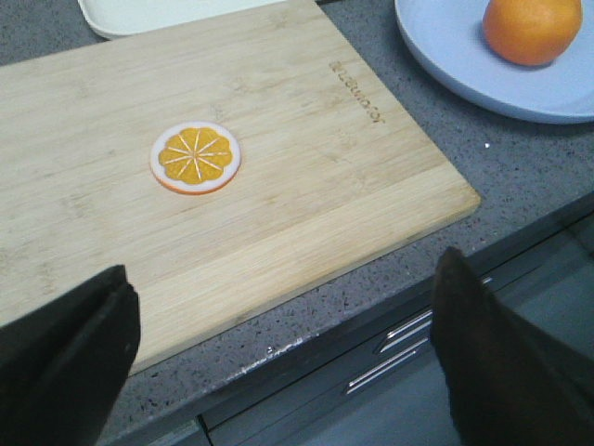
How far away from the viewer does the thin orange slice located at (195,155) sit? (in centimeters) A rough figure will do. 30 cm
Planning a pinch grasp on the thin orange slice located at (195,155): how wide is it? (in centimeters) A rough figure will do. 6 cm
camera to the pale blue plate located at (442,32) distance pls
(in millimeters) 414 mm
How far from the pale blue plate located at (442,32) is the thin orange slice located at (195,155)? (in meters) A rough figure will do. 0.26 m
